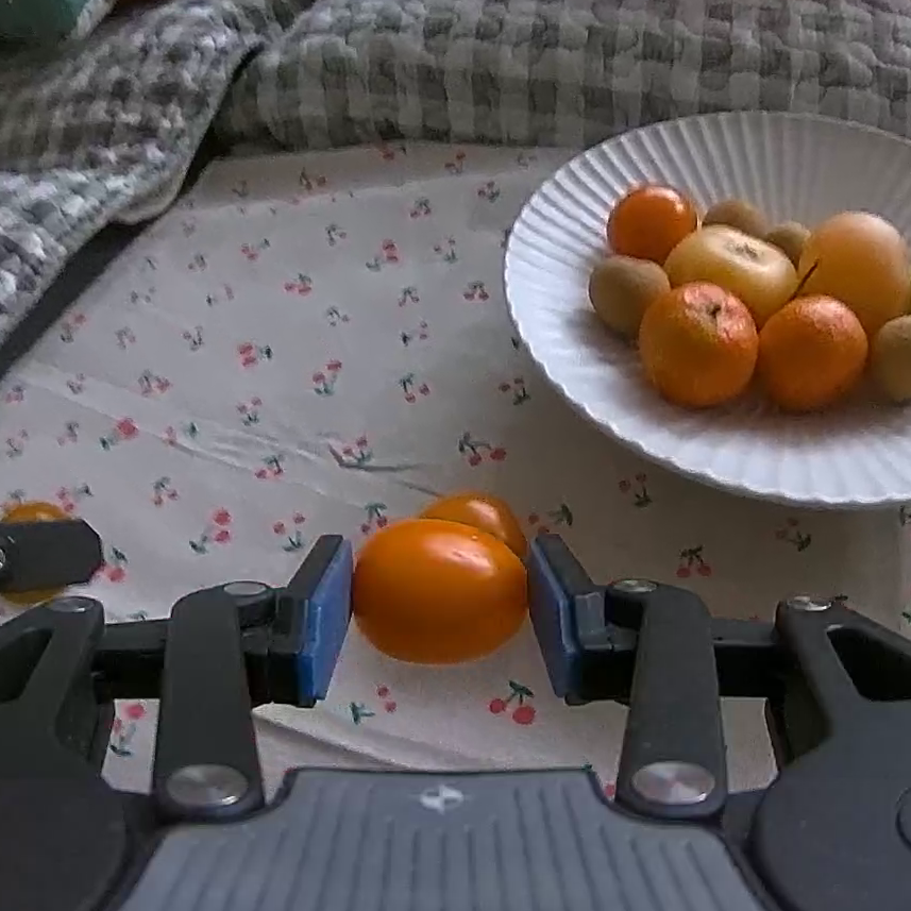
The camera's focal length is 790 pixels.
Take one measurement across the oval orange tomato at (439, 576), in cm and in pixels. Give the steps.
Physical size ~ 2.6 cm
Endpoints: (439, 520), (439, 663)
Size in the image = 663 - 520 = 143 px
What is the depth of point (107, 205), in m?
0.384
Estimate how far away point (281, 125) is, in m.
0.443
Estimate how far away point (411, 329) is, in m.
0.327
